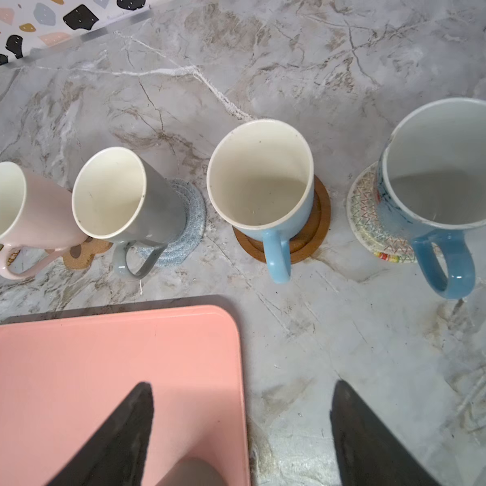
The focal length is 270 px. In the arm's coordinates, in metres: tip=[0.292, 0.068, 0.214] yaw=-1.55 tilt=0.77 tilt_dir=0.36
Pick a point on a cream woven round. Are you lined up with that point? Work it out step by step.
Cream woven round: pixel (361, 205)
Going straight down, the gripper lands at: (297, 342)
Error right in the image ≈ 0.073 m
Error up in the image ≈ 0.128 m
Image right, in the arm's axes = (cos(yaw), sin(yaw)) = (cos(-1.55), sin(-1.55)) = (0.021, -1.000)
Image up, in the arm's axes = (-sin(yaw), cos(yaw)) = (1.000, 0.021)
Move = error right · image right + error up · image up = 0.073 · (0.021, -1.000) + 0.128 · (1.000, 0.021) = (0.130, -0.070) m
Goal = tip + move = (0.292, 0.068) + (0.130, -0.070) = (0.422, -0.002) m
Length of the move = √(0.130² + (-0.070)²) = 0.148 m
Lined up (within 0.02 m)? 0.148 ≥ 0.02, so no
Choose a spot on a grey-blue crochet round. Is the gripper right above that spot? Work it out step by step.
Grey-blue crochet round: pixel (191, 219)
Going straight down, the gripper lands at: (297, 342)
Error right in the image ≈ -0.119 m
Error up in the image ≈ 0.132 m
Image right, in the arm's axes = (cos(yaw), sin(yaw)) = (cos(-1.55), sin(-1.55)) = (0.021, -1.000)
Image up, in the arm's axes = (-sin(yaw), cos(yaw)) = (1.000, 0.021)
Move = error right · image right + error up · image up = -0.119 · (0.021, -1.000) + 0.132 · (1.000, 0.021) = (0.130, 0.122) m
Goal = tip + move = (0.292, 0.068) + (0.130, 0.122) = (0.422, 0.190) m
Length of the move = √(0.130² + 0.122²) = 0.178 m
Lined up (within 0.02 m)? 0.178 ≥ 0.02, so no
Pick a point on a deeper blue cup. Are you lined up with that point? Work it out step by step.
Deeper blue cup: pixel (457, 169)
Going straight down, the gripper lands at: (297, 342)
Error right in the image ≈ 0.140 m
Error up in the image ≈ 0.132 m
Image right, in the arm's axes = (cos(yaw), sin(yaw)) = (cos(-1.55), sin(-1.55)) = (0.021, -1.000)
Image up, in the arm's axes = (-sin(yaw), cos(yaw)) = (1.000, 0.021)
Move = error right · image right + error up · image up = 0.140 · (0.021, -1.000) + 0.132 · (1.000, 0.021) = (0.135, -0.137) m
Goal = tip + move = (0.292, 0.068) + (0.135, -0.137) = (0.427, -0.069) m
Length of the move = √(0.135² + (-0.137)²) = 0.192 m
Lined up (within 0.02 m)? 0.192 ≥ 0.02, so no
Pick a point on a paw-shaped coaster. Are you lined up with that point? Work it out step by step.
Paw-shaped coaster: pixel (78, 252)
Going straight down, the gripper lands at: (297, 342)
Error right in the image ≈ -0.287 m
Error up in the image ≈ 0.103 m
Image right, in the arm's axes = (cos(yaw), sin(yaw)) = (cos(-1.55), sin(-1.55)) = (0.021, -1.000)
Image up, in the arm's axes = (-sin(yaw), cos(yaw)) = (1.000, 0.021)
Move = error right · image right + error up · image up = -0.287 · (0.021, -1.000) + 0.103 · (1.000, 0.021) = (0.097, 0.289) m
Goal = tip + move = (0.292, 0.068) + (0.097, 0.289) = (0.389, 0.357) m
Length of the move = √(0.097² + 0.289²) = 0.305 m
Lined up (within 0.02 m)? 0.305 ≥ 0.02, so no
